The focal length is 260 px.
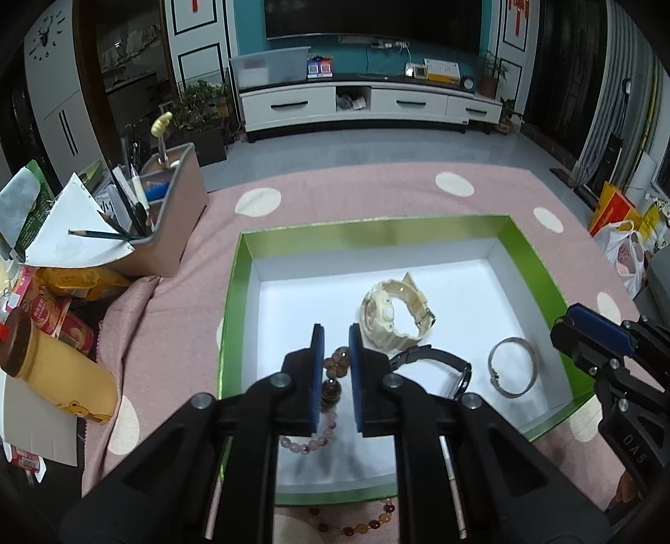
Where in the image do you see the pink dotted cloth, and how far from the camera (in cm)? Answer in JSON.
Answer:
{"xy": [335, 197], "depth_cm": 36.7}

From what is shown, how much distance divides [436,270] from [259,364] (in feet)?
0.686

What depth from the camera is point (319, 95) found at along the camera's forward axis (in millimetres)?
1377

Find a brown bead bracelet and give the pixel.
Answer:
(335, 364)

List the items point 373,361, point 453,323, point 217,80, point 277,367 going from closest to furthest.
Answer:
point 373,361
point 277,367
point 453,323
point 217,80

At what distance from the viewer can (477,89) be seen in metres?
1.590

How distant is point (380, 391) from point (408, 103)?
6.267 feet

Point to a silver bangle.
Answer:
(513, 368)

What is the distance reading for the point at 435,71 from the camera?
152.1 cm

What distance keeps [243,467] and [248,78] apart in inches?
68.71

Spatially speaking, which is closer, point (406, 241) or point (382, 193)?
point (406, 241)

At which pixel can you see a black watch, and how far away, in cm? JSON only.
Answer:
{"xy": [436, 364], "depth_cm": 20.6}

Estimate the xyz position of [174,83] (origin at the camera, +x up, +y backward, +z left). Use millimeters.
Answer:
(1335, -1244, 1173)

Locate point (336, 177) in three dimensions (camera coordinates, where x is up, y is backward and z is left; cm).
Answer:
(14.2, -39.7, -0.3)

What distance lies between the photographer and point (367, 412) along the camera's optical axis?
6.7cm

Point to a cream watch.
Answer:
(394, 310)

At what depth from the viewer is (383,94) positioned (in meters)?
1.428

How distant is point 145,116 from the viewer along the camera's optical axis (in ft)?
7.098

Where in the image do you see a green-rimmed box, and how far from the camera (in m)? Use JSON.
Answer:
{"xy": [235, 293], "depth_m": 0.183}

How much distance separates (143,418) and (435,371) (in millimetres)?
282

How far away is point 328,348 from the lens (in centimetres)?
22.1

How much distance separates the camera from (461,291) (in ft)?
0.839

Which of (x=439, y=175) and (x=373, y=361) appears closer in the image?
(x=373, y=361)
